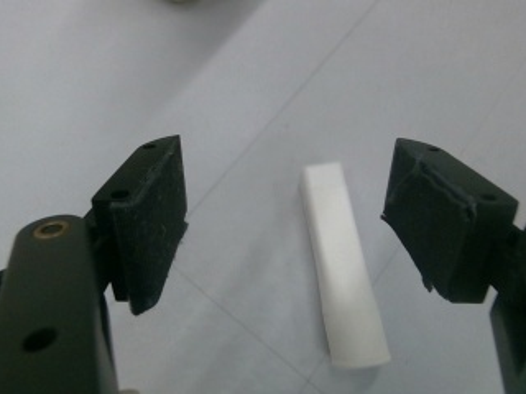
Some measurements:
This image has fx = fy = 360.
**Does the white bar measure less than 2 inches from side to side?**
yes

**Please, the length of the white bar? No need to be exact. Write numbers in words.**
three inches

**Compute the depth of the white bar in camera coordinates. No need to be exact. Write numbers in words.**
six inches

